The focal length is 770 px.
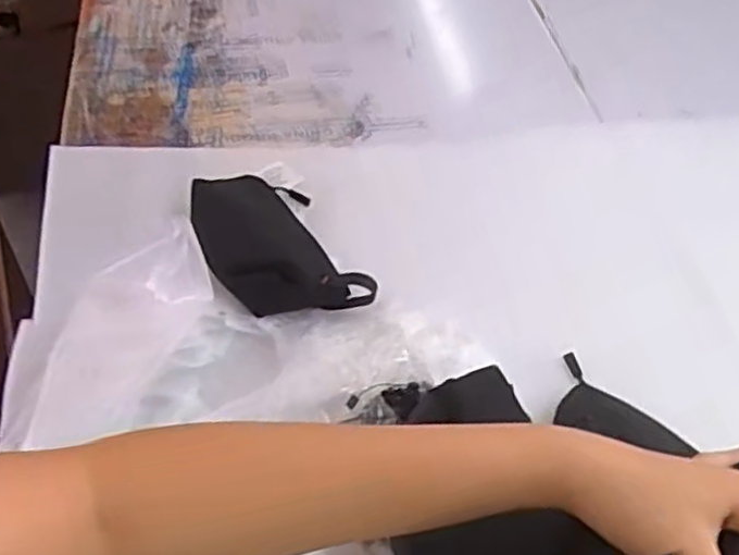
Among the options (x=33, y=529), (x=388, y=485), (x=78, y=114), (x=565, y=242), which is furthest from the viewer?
(x=78, y=114)

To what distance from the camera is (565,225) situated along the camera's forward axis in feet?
2.360

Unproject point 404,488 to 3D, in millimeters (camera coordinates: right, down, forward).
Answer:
(16, 97, 354)

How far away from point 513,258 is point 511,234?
0.077 ft

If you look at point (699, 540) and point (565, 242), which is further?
point (565, 242)

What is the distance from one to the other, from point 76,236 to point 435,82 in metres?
0.481

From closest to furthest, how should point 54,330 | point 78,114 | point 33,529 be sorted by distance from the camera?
point 33,529
point 54,330
point 78,114

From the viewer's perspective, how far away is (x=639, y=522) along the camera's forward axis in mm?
335

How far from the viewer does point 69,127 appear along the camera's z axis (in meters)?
0.828

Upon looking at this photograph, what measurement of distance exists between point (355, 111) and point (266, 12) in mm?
258

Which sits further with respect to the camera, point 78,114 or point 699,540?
point 78,114

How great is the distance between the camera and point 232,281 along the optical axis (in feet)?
2.106

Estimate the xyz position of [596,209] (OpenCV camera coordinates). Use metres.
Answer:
(0.216, -0.065, 0.721)

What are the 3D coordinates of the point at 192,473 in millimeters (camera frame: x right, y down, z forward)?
(-79, 88, 348)

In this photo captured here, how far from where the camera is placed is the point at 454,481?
0.353 m

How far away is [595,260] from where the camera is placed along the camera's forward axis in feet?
2.355

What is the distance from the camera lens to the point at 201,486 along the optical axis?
0.347 meters

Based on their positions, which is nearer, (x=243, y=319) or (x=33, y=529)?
(x=33, y=529)

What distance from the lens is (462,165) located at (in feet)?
2.512

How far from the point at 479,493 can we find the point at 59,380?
37.6cm

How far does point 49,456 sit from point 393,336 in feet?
0.897

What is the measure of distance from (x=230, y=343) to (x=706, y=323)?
455mm

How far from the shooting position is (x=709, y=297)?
0.739m
